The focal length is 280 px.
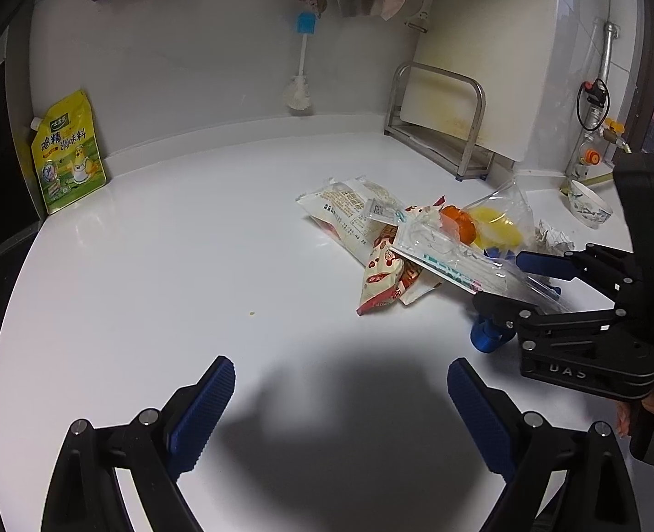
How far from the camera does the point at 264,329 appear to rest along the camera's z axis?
0.186 metres

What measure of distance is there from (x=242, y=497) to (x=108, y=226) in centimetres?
31.7

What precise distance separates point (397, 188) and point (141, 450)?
367 mm

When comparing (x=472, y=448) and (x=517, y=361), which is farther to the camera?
(x=517, y=361)

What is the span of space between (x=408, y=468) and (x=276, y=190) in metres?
0.304

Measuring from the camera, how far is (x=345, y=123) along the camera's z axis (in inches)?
19.45

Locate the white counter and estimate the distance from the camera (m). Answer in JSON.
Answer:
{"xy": [159, 259], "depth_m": 0.227}

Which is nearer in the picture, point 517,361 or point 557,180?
point 517,361

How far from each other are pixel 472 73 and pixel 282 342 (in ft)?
1.503

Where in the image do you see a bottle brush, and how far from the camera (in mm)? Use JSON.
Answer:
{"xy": [302, 67], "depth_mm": 382}

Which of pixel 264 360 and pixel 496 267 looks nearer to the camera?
pixel 264 360

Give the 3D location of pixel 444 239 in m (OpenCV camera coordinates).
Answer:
(0.089, -0.021, 0.200)

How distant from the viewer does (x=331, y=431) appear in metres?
0.139

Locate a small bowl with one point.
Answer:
(589, 204)

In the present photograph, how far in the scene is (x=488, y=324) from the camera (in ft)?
0.562

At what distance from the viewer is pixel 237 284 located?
0.698ft

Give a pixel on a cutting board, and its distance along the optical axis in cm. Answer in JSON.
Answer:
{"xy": [443, 113], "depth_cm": 39.3}

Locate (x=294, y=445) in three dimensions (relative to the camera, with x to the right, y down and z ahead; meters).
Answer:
(-0.019, 0.098, 0.131)

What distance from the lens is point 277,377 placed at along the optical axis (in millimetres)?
161

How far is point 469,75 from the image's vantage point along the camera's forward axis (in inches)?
12.77

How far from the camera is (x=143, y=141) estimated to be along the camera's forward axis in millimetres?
355

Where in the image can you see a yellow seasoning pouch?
[67, 154]
